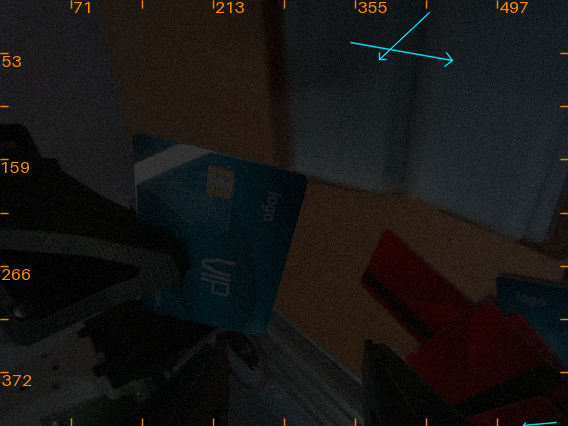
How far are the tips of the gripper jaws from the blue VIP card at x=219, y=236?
Roughly 0.054 m
